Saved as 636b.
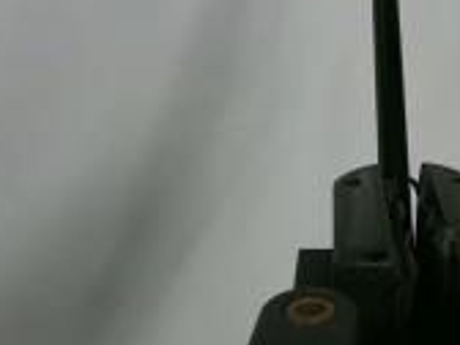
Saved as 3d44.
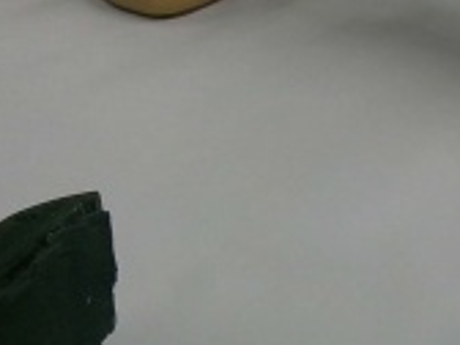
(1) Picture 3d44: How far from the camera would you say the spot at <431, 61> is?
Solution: 30.5 centimetres
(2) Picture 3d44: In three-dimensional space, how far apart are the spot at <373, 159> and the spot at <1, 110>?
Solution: 15.1 centimetres
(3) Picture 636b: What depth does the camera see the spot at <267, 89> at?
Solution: 20.5 centimetres
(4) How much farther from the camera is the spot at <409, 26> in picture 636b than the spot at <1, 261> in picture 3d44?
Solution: 13.5 centimetres
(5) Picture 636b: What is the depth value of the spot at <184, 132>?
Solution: 20.1 centimetres
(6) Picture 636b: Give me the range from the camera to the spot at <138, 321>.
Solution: 19.4 centimetres
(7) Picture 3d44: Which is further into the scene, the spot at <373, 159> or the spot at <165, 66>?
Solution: the spot at <165, 66>
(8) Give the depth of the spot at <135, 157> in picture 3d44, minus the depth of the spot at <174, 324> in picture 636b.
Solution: 4.4 centimetres
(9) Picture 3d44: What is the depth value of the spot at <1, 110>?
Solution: 25.9 centimetres
